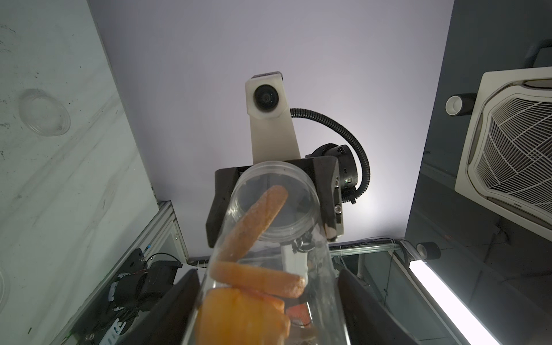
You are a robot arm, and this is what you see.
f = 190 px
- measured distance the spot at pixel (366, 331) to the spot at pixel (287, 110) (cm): 15.1
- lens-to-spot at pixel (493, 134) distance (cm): 145.4
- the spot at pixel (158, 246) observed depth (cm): 63.7
